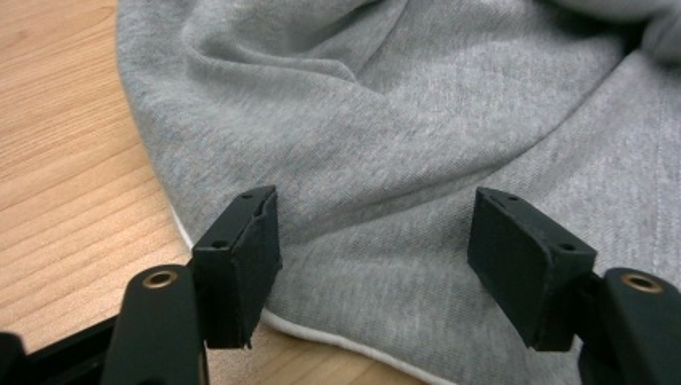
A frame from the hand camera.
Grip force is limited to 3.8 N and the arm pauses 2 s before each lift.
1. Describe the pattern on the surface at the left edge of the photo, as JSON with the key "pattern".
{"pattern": "light wood grain"}
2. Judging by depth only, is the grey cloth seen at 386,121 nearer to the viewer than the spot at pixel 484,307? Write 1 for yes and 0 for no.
0
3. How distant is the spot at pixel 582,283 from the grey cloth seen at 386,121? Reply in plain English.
Straight-line distance, the grey cloth seen at 386,121 to the spot at pixel 582,283: 7.1 centimeters.
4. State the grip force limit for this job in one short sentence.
The grip force limit is 3.8 N.
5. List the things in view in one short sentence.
A rumpled grey cloth, a wood-grain surface and two black gripper fingers are in view.
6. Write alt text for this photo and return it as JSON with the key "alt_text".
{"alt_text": "Black gripper fingers in front of a crumpled grey cloth lying on a light wooden surface"}
